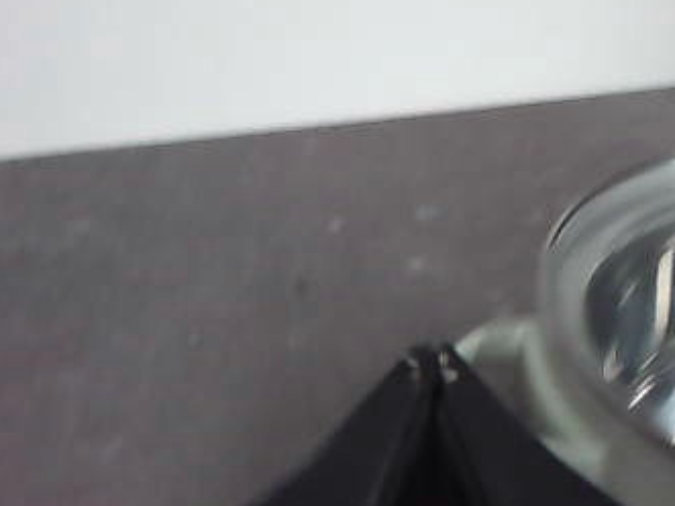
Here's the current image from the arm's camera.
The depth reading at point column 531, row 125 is 79cm.
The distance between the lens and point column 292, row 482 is 9cm.
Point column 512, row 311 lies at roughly 55cm from the camera.
